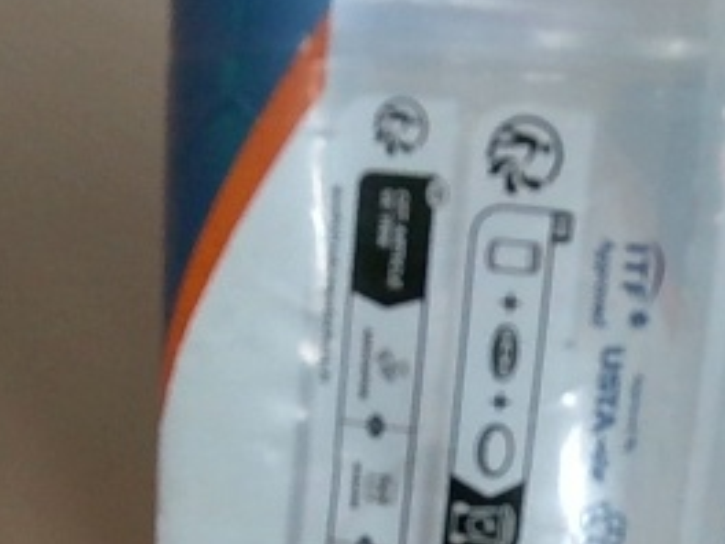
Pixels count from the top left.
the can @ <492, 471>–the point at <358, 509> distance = 13 millimetres
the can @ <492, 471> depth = 95 millimetres
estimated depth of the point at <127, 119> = 294 millimetres
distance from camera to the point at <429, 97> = 96 millimetres
